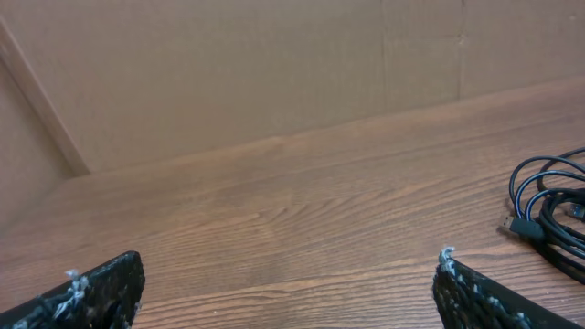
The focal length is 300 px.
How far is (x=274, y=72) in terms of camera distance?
57.5cm

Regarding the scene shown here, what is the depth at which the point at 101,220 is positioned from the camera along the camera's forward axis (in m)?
0.49

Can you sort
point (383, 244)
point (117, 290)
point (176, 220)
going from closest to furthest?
1. point (117, 290)
2. point (383, 244)
3. point (176, 220)

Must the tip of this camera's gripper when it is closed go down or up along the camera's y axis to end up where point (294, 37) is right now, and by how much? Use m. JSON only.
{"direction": "up", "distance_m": 0.268}

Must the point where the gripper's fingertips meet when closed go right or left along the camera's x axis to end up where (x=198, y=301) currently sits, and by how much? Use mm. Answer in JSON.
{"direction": "left", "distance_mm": 97}

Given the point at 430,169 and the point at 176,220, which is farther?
the point at 176,220

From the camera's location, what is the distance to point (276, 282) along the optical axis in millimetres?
305

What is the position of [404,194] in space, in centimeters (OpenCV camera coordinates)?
(14.3, 3.8, 38.2)

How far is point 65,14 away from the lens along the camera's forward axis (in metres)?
0.52

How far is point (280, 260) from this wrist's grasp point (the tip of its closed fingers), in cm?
24.6

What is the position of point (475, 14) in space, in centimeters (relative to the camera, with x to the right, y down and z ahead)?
(33.0, -27.3, 53.1)

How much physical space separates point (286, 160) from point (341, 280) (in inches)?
10.78

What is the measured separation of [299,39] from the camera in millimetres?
547

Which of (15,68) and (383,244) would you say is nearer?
(383,244)

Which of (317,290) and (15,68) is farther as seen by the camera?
(15,68)

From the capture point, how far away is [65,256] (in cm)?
42.2

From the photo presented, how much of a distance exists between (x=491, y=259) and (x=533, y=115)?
33.8 centimetres

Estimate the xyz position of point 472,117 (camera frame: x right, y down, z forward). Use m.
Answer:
(0.315, -0.084, 0.520)

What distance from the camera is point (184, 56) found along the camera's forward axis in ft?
1.83

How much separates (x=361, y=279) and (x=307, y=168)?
0.759 feet

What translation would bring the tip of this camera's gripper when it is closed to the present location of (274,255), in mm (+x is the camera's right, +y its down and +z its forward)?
(-20, 69, 243)

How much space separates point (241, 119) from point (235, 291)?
15.33 inches

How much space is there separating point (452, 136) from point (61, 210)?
0.71 metres

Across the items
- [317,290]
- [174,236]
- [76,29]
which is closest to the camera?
[317,290]

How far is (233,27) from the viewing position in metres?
0.54

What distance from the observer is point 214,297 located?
0.31m

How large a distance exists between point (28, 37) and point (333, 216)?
0.63 m
